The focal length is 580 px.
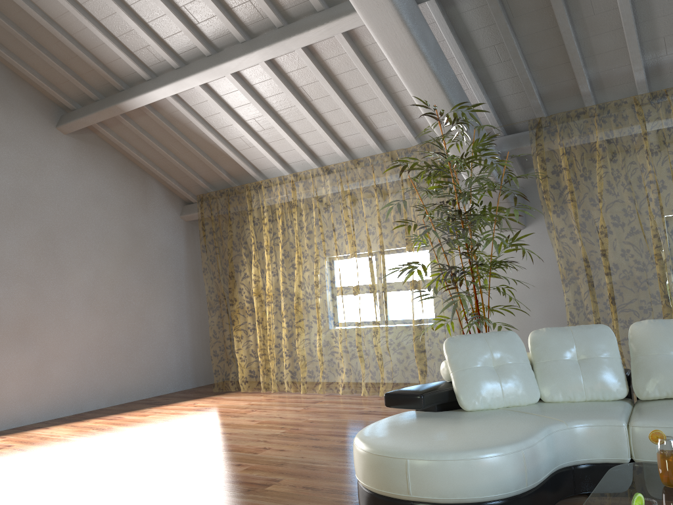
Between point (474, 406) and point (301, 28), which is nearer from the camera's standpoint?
point (474, 406)

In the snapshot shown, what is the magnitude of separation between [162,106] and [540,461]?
540cm

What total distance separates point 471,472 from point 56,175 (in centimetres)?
591

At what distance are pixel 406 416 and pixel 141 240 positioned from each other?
17.4 ft

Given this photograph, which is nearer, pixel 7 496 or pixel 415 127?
pixel 7 496

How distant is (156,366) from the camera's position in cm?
750

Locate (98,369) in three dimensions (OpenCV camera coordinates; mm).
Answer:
(-2774, 1362, 6804)

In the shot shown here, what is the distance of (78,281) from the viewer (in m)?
6.71

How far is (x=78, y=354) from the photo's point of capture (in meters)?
6.61

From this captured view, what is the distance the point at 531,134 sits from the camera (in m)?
11.8

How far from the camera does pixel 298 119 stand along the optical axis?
20.3 feet

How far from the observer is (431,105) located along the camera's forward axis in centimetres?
483

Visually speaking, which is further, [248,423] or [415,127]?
[415,127]

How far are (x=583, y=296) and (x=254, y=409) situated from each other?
6.66m

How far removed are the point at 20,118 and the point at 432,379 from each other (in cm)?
970

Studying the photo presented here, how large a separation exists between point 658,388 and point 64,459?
4077 millimetres

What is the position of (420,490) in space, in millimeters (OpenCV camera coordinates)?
(354, 999, 2444)

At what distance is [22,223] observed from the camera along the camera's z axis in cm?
623

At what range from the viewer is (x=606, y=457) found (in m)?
2.78

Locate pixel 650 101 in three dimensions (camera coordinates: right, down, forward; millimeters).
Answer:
(5540, -2662, 10288)

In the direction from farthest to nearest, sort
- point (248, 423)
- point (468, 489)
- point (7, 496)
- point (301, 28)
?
point (248, 423), point (301, 28), point (7, 496), point (468, 489)

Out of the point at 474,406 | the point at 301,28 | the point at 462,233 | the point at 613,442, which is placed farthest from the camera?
the point at 301,28

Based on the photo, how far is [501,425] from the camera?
2790 millimetres
